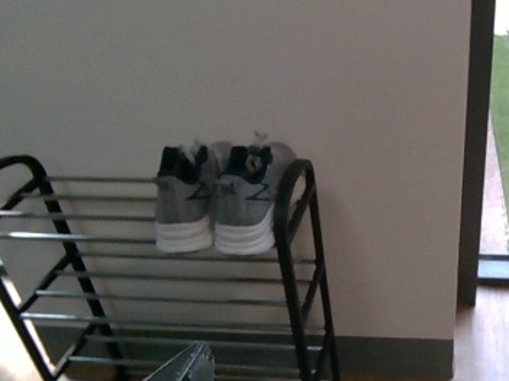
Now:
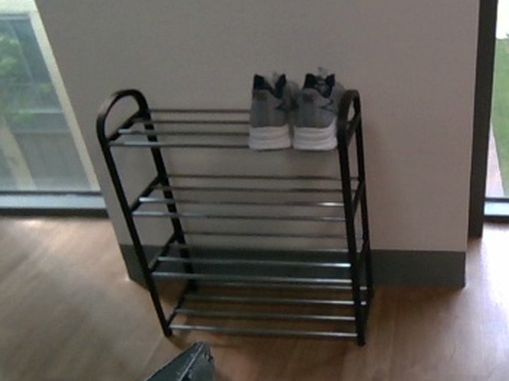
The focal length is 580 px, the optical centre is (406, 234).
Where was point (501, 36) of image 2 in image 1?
[500, 35]
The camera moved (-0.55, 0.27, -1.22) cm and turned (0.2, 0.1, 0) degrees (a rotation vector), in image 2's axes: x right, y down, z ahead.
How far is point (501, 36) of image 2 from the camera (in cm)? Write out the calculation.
Same point in image 1: (500, 35)
Lens distortion: small
Corrected for the turn = (500, 35) rotated by (-0.2, -0.1, 0) degrees = (499, 37)
Disparity in x = 499 − 501 = -2 px, too small to triangulate
Depth ≈ 154.9 cm
